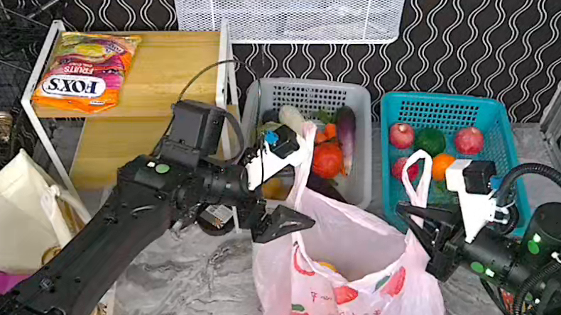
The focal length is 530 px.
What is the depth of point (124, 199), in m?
0.57
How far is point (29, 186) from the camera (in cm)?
78.1
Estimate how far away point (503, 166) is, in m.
1.05
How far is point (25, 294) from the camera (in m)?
0.47
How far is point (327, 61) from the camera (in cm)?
114.9
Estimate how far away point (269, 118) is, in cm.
117.7
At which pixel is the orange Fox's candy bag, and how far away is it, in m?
(84, 72), 0.795 m
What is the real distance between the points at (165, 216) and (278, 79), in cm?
65.3
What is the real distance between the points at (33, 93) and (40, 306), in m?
0.42
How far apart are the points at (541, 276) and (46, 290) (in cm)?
48.4
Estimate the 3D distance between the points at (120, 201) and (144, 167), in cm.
6.0
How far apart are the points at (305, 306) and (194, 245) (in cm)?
32.4
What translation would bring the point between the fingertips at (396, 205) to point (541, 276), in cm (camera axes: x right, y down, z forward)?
11.3, 6.6, -15.1
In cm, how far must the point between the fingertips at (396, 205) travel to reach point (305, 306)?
21.1
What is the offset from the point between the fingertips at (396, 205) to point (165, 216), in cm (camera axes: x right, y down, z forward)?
-28.2, 0.8, -10.8
